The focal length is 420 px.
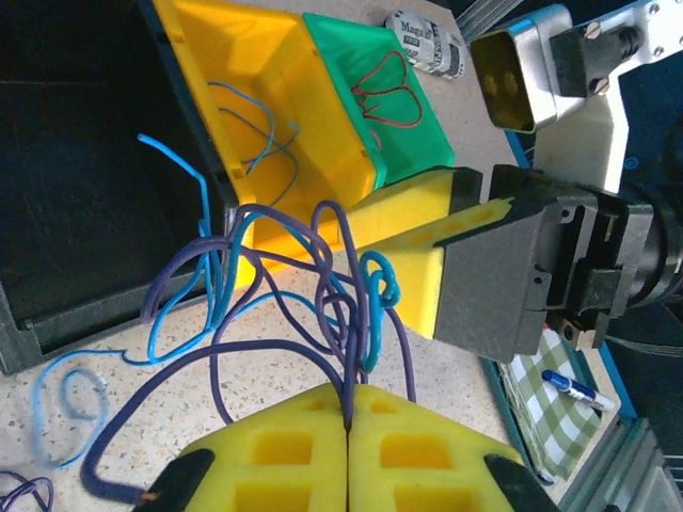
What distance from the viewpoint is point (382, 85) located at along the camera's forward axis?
40.9cm

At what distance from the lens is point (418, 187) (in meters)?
0.203

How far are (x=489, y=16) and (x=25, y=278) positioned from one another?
2.596 feet

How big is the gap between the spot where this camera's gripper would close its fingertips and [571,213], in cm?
10.4

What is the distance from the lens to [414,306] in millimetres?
145

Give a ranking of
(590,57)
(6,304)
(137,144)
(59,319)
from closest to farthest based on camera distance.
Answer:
(590,57) → (6,304) → (59,319) → (137,144)

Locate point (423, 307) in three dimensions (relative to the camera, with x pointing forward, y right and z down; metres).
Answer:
(0.143, 0.028, 0.018)

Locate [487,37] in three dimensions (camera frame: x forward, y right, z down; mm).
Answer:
(165, 58, -87)

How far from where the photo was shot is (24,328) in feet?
0.586

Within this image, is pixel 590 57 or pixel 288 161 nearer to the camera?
pixel 590 57

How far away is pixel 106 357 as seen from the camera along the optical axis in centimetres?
23.6

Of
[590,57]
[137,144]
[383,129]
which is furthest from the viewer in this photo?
[383,129]

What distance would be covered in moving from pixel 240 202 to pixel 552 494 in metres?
0.464

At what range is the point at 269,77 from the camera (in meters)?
0.352

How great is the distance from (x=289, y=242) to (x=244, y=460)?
23.1 cm

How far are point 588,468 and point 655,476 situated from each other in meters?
0.184

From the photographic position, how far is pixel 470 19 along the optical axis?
0.739 m

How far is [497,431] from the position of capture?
1.397ft

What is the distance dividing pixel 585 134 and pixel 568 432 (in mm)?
450

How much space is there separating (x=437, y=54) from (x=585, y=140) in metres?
0.450

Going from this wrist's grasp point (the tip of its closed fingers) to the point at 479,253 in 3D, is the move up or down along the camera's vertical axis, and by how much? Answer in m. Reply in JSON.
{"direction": "up", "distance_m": 0.035}

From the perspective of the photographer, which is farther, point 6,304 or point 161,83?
point 161,83

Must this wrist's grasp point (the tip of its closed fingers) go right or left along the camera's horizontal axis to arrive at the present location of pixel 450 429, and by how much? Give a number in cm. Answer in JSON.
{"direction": "right", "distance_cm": 1.7}

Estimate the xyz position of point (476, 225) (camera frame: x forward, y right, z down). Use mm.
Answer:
(143, 46, -10)

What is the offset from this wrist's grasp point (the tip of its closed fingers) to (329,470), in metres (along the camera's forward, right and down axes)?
(-0.034, -0.003, -0.003)

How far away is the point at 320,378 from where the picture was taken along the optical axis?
0.318m

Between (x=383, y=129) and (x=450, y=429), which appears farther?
(x=383, y=129)
